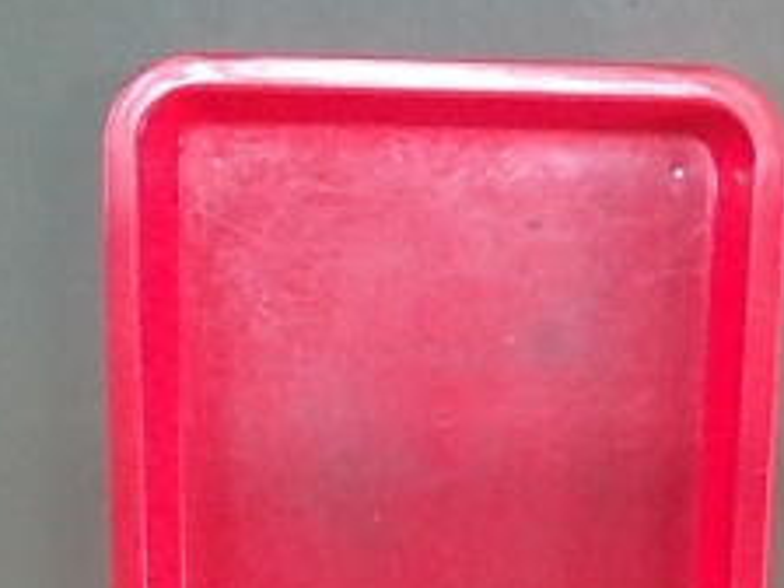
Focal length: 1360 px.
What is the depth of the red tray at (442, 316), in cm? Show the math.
Physical size ≈ 26.3 cm
Edge pixels: (112, 461), (766, 471)
Apparent size = √((766 − 112)² + (471 − 461)²) = 654 px
Depth = focal length × physical size ÷ apparent size = 1360 × 26.3 ÷ 654 = 54.7 cm
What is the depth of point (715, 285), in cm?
55.7
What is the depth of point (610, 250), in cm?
55.6
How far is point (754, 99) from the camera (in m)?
0.524
